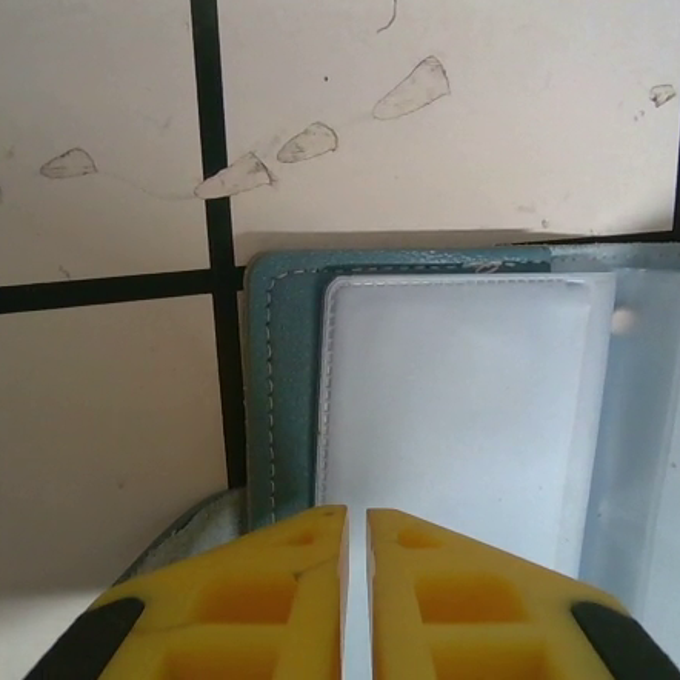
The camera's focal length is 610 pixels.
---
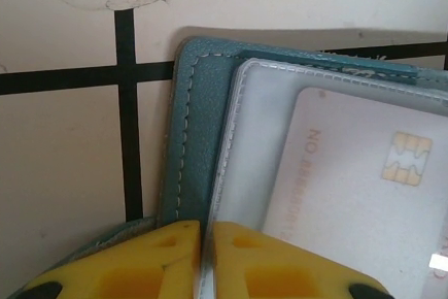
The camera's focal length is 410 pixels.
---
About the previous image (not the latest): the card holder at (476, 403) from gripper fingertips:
34 mm
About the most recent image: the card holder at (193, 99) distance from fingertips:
33 mm
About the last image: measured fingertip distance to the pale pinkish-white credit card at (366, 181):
39 mm
